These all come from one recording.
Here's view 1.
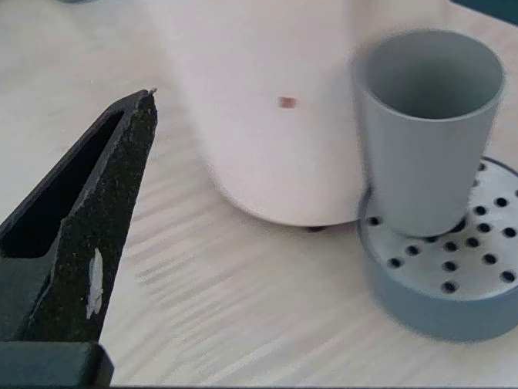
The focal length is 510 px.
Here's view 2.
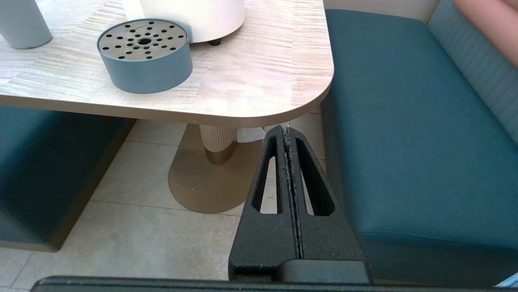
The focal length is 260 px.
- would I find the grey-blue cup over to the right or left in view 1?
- right
